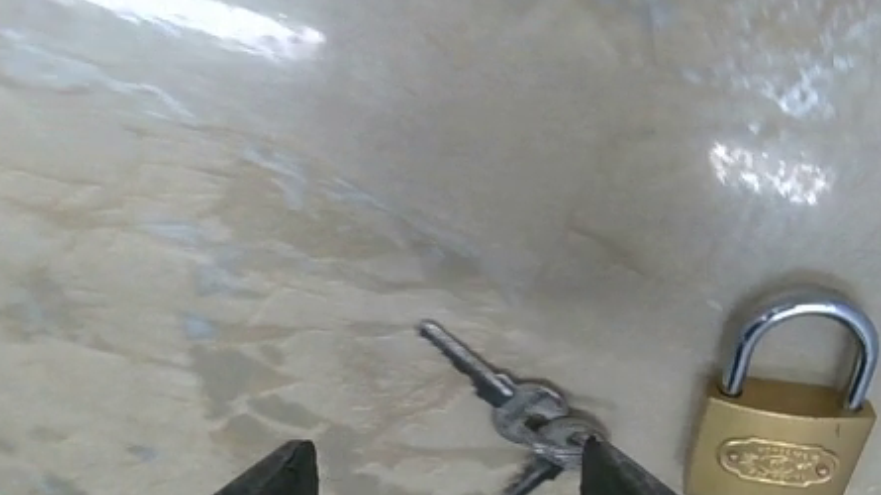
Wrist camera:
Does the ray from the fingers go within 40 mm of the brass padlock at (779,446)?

No

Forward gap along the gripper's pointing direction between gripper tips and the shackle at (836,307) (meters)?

About 0.030 m

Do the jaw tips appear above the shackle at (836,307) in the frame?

No

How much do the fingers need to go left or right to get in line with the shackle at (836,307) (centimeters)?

8.1 cm to the right

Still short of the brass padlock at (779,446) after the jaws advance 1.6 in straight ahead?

No

